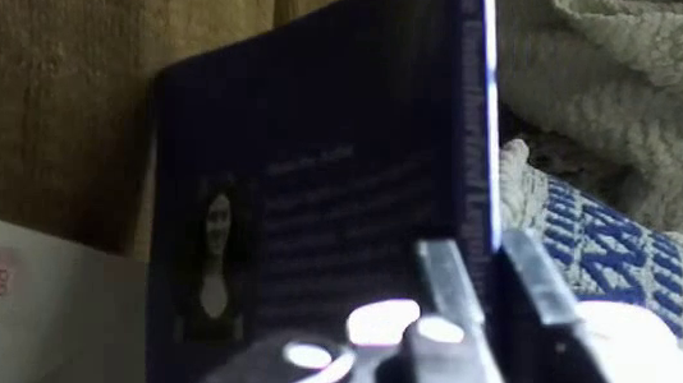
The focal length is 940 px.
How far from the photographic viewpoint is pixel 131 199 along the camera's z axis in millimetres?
284

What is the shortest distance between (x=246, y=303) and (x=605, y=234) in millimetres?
359

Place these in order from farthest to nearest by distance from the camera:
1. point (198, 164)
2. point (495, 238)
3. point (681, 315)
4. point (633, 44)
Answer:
point (633, 44) > point (681, 315) > point (198, 164) > point (495, 238)

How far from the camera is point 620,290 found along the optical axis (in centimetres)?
49.0

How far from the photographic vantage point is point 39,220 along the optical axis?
0.787ft

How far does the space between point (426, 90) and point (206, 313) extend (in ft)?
0.317

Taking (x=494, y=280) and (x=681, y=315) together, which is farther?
(x=681, y=315)

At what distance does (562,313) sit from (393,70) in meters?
0.078

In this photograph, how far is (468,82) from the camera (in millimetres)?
164

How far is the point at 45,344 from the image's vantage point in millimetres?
234

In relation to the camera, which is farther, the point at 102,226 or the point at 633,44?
the point at 633,44

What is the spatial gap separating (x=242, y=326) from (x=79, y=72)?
0.088 meters

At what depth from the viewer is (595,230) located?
0.541 m

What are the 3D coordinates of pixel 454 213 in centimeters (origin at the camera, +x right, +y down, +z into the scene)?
(1.9, 0.4, 16.4)

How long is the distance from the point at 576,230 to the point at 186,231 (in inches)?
12.62

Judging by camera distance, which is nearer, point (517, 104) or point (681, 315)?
point (681, 315)

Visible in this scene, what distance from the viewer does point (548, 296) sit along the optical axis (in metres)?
0.142

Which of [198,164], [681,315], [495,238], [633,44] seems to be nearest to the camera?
[495,238]

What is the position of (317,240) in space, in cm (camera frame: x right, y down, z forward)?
(-0.6, 1.1, 21.1)

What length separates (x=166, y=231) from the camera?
269 millimetres

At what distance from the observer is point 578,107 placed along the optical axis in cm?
88.9

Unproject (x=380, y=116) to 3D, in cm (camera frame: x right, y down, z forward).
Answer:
(0.8, -1.6, 20.0)

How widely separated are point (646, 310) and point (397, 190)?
338mm
